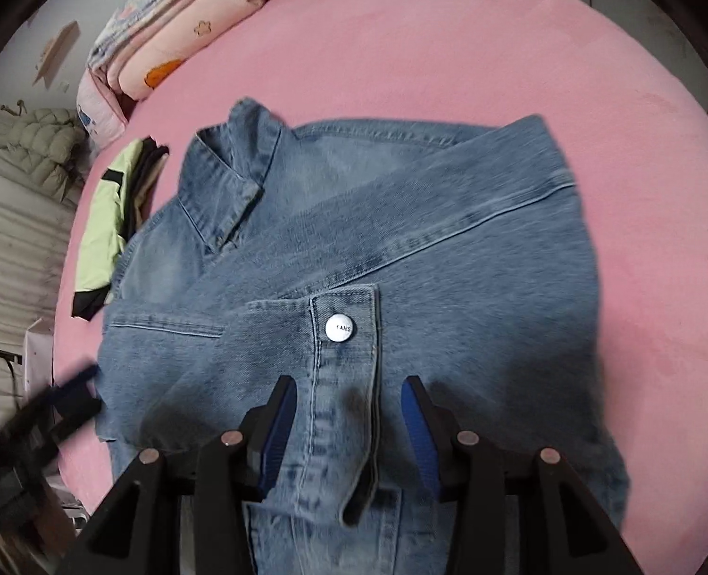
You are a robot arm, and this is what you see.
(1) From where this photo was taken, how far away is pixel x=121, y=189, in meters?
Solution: Roughly 0.350 m from the viewpoint.
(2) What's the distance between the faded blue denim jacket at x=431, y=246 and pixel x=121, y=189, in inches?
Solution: About 19.5 in, straight-line.
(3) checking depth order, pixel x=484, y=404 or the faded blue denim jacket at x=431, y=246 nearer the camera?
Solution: That would be pixel x=484, y=404.
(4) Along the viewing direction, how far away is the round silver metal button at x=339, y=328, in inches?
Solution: It's 6.8 in away.
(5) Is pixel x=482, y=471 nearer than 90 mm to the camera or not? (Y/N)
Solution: Y
